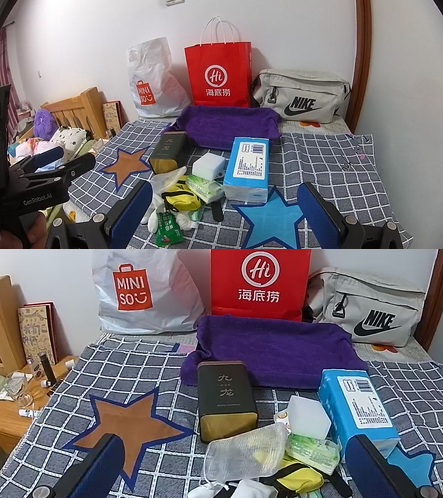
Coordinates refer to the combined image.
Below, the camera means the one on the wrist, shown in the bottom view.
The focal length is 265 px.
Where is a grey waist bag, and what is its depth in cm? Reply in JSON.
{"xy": [369, 308], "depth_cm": 59.4}
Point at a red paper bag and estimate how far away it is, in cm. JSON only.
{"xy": [262, 264], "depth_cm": 56.5}
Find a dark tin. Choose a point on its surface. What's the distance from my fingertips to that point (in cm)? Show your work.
Where the fingertips would meet: at (234, 429), depth ≈ 13.1 cm
Dark tin: at (224, 400), depth ≈ 35.7 cm
Ahead = object depth - fingertip depth = 35.7 - 13.1 = 22.6 cm
Right of the fingertips ≈ -1.5 cm
Down from the fingertips ≈ 1.9 cm
Total distance = sqrt(ahead^2 + right^2 + down^2) = sqrt(22.6^2 + (-1.5)^2 + 1.9^2) = 22.7 cm
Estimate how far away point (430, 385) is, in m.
0.503
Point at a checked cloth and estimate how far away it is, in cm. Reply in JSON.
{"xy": [433, 406], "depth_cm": 43.4}
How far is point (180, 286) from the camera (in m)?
0.546
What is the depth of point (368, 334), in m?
0.622
